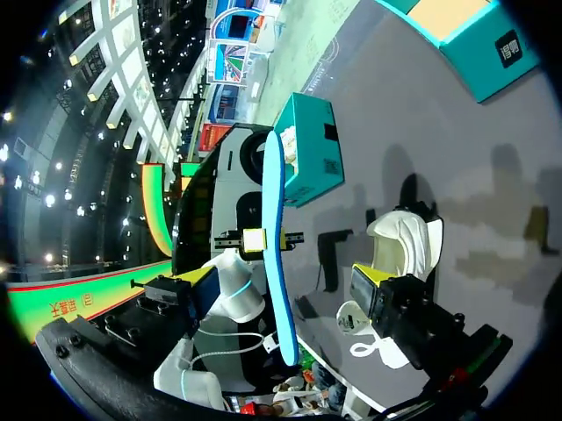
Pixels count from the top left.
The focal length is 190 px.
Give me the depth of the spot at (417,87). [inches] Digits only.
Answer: 9.3
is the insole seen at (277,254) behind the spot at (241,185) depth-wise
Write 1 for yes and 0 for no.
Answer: 0
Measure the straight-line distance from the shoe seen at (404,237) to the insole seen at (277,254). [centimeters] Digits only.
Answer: 16.7
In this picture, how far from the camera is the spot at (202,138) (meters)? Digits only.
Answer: 6.499
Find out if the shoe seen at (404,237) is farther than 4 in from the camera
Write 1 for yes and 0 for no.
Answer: 1
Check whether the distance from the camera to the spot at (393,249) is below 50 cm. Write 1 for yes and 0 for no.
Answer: 1
